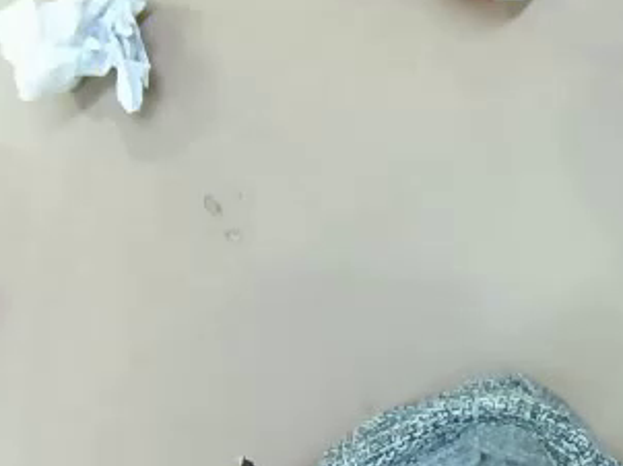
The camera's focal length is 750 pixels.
Input: how much deeper in the frame is point (1, 234) than point (471, 36)
Tell me briefly.
Output: Relative to point (471, 36), point (1, 234) is further back by 4.9 cm.
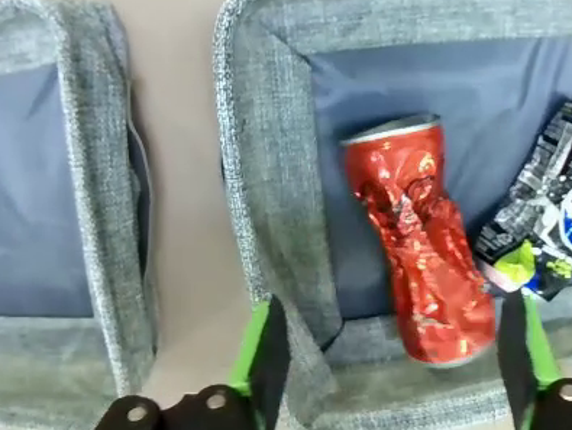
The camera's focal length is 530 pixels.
Input: how much deeper in the frame is point (246, 294) than point (432, 116)
Tell me briefly.
Output: Relative to point (432, 116), point (246, 294) is further back by 6.1 cm.
